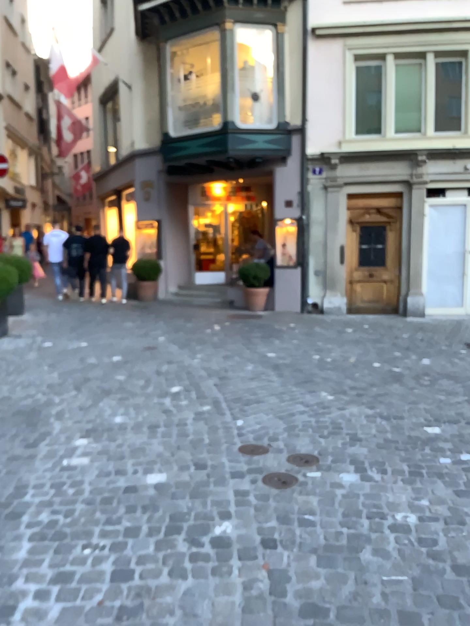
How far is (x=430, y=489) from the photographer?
9.06 ft

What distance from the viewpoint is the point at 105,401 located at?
4.51 metres

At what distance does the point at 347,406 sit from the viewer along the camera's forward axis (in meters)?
4.25

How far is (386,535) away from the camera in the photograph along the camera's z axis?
2336mm

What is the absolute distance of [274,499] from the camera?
2.71 metres

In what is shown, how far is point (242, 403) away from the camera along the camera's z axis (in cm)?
441

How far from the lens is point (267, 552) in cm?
223

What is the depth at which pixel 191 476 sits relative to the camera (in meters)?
2.98

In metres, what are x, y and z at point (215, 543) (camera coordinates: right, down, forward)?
(-0.08, 1.03, 2.31)

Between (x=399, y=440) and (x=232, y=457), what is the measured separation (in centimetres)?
111

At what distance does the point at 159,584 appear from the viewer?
6.69ft

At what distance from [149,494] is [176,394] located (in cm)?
195

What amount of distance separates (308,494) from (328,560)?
580 mm

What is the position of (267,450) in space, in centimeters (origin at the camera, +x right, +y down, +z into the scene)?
(21, 92, 337)

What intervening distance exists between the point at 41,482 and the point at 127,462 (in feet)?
1.62

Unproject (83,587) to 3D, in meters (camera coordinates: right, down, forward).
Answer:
(-0.58, 1.08, 2.04)
